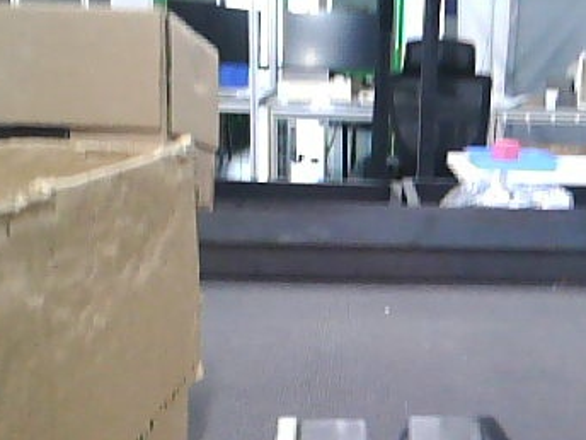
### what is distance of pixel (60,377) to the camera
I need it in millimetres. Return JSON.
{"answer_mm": 332}

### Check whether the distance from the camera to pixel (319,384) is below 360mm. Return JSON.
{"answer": false}

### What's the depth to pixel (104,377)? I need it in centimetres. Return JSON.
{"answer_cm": 38.0}

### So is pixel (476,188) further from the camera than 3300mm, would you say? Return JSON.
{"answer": false}

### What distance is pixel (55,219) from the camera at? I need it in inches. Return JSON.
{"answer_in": 12.9}

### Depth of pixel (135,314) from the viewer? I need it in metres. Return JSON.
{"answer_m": 0.420}

